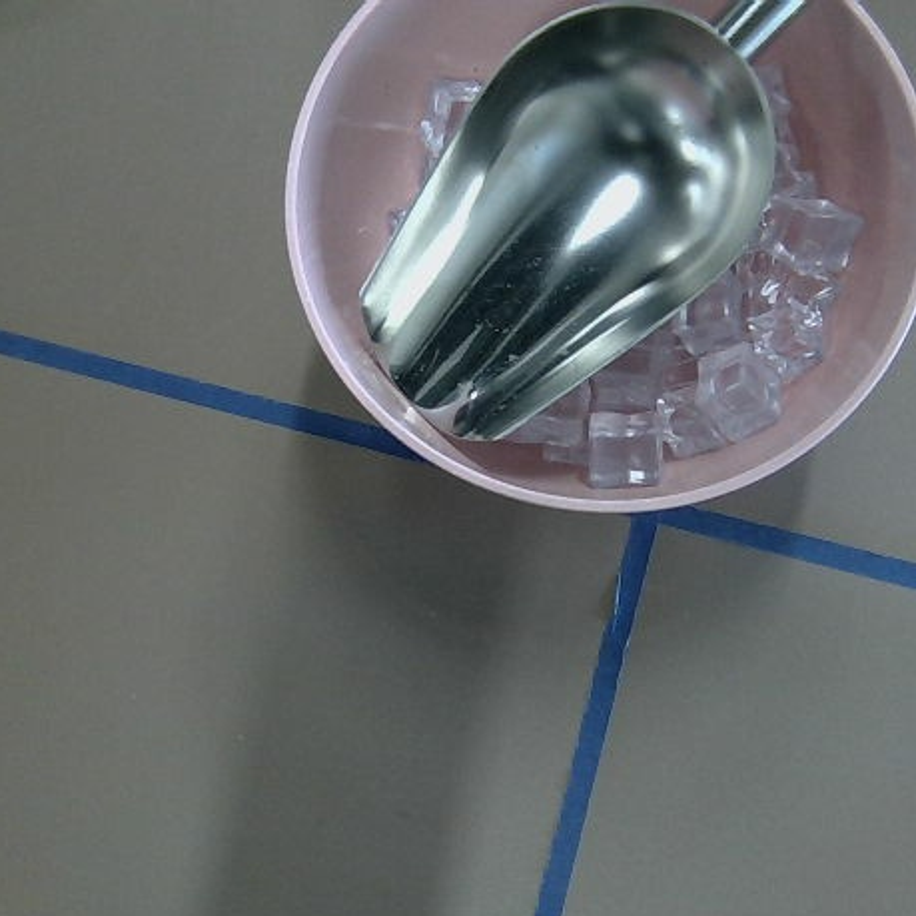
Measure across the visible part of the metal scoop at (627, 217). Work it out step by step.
Physical size: about 9.6 cm
Endpoints: (468, 118), (719, 274)
Apparent size = sqrt((719 - 468)^2 + (274 - 118)^2) = 296 px
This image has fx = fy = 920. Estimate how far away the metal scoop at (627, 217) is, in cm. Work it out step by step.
Depth = focal length * physical size / apparent size = 920 * 9.6 / 296 = 29.8 cm
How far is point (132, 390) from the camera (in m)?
0.384
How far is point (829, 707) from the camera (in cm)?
35.4
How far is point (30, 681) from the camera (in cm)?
37.0
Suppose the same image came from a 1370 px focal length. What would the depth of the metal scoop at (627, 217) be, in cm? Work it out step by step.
Depth = focal length * physical size / apparent size = 1370 * 9.6 / 296 = 44.4 cm
